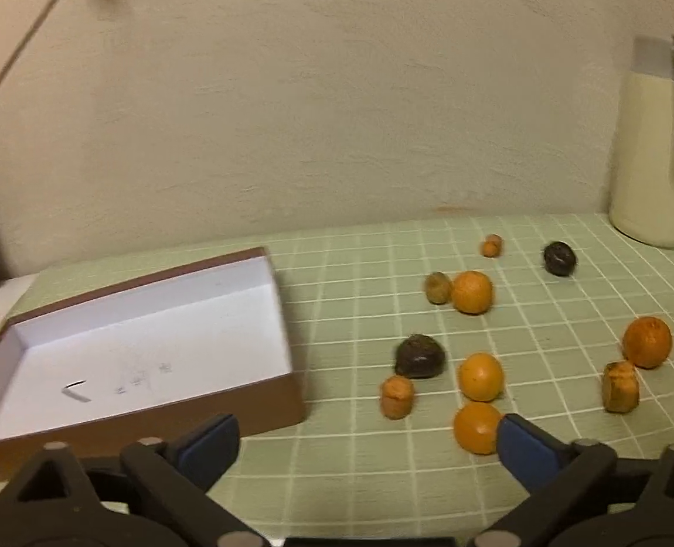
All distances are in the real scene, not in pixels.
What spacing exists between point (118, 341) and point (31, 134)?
41.4cm

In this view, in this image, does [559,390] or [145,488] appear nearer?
[145,488]

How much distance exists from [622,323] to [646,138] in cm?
24.6

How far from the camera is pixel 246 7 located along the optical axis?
472 mm

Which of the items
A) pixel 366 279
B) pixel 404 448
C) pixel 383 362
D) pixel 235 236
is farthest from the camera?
pixel 235 236

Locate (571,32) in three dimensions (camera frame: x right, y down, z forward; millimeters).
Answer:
(299, -330, 454)

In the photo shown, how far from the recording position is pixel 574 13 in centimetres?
44.1

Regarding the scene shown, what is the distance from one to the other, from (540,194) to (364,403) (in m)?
0.431

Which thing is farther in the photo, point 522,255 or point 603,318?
point 522,255

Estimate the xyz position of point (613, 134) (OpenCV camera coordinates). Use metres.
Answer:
(0.387, -0.209, 0.512)

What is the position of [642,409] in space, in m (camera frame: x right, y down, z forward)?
(0.218, 0.093, 0.246)

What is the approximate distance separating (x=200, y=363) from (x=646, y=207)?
0.531 meters

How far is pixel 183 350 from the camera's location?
0.383m

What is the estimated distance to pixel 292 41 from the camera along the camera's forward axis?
19.43 inches

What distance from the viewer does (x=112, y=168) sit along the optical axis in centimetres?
57.4

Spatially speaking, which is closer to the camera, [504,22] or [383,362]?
[383,362]

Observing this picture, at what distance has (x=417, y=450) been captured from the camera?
25.8 cm

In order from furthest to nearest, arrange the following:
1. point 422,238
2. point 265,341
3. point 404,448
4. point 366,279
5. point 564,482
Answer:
point 422,238
point 366,279
point 265,341
point 404,448
point 564,482

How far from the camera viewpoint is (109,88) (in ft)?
1.699

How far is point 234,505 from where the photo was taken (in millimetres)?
235

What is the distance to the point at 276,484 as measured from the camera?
0.247m

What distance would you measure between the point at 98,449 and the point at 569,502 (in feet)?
0.993

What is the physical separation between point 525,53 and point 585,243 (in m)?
0.259
